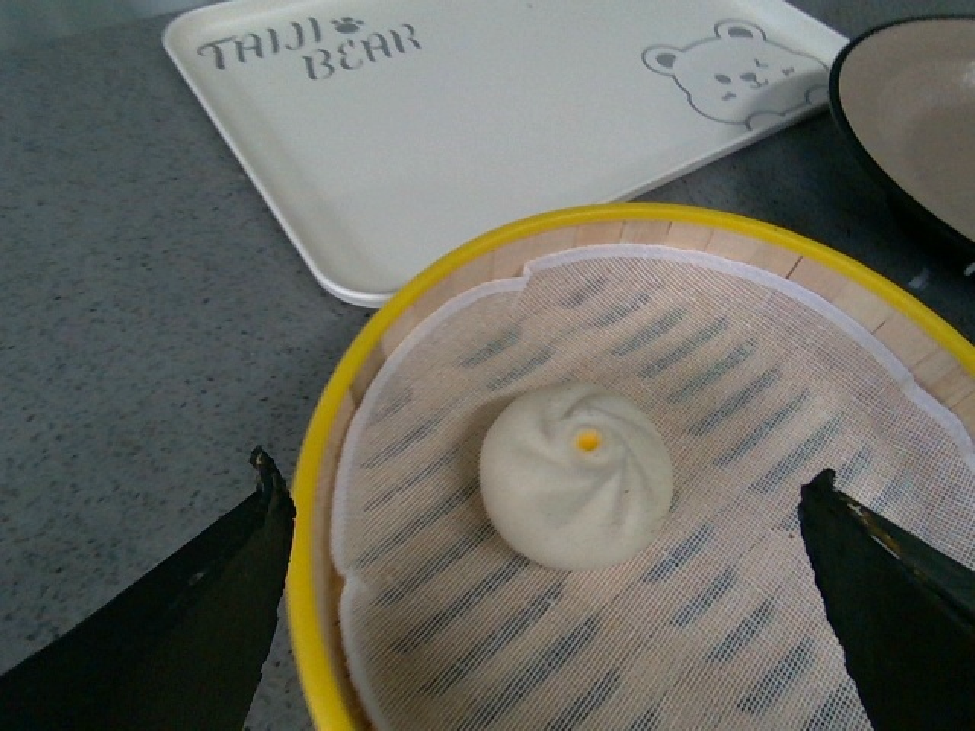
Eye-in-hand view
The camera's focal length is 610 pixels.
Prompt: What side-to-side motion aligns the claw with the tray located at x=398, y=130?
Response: 57 mm left.

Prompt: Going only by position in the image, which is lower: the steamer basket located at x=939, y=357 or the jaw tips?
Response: The jaw tips.

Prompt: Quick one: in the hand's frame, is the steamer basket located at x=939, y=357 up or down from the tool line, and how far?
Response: 25 mm down.

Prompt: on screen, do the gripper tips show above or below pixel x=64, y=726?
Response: Above.

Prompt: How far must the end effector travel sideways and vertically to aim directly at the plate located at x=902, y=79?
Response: 219 mm right, 44 mm up.

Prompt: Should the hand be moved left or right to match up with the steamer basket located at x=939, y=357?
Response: Right.

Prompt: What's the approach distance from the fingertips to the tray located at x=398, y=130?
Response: 280 mm.

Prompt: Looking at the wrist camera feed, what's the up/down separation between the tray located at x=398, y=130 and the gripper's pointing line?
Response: 19 mm up.

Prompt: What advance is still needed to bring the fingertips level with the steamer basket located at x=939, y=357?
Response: 97 mm.

